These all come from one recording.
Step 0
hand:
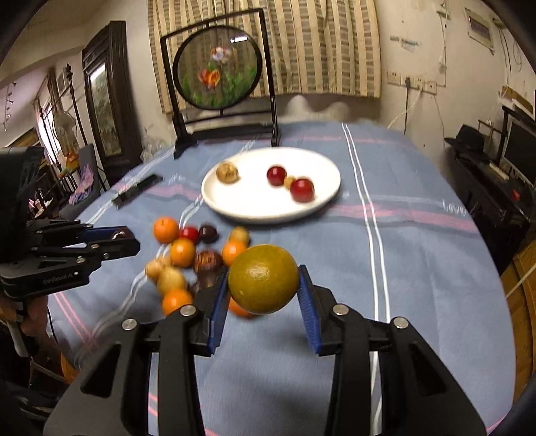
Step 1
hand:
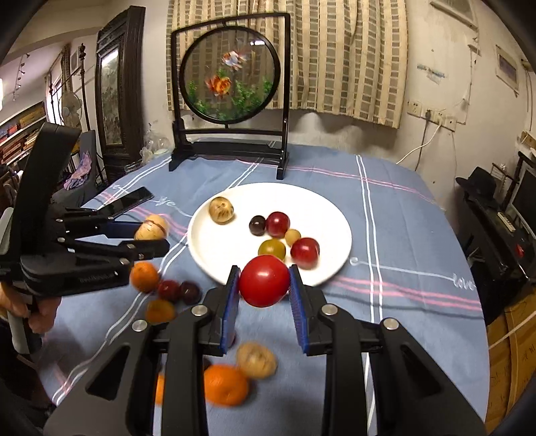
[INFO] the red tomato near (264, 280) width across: 2.7 centimeters
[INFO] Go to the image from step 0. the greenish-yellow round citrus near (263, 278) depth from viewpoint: 9.5 centimeters
